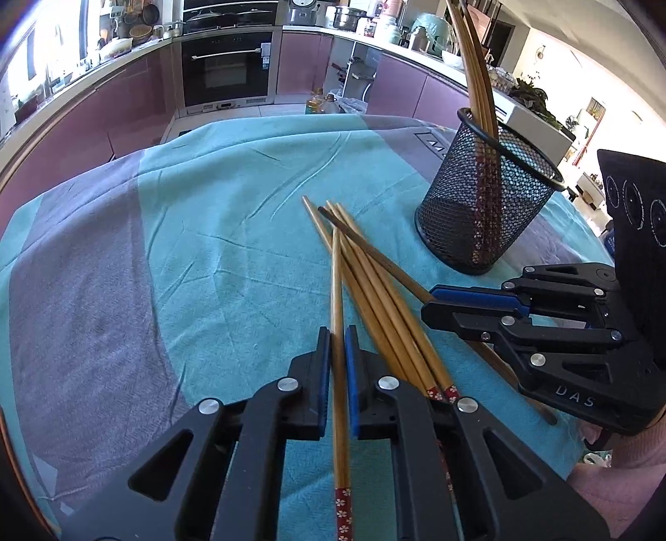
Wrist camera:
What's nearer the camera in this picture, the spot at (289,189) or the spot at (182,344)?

spot at (182,344)

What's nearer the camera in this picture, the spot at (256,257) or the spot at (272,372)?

spot at (272,372)

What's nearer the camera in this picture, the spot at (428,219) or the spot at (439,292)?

spot at (439,292)

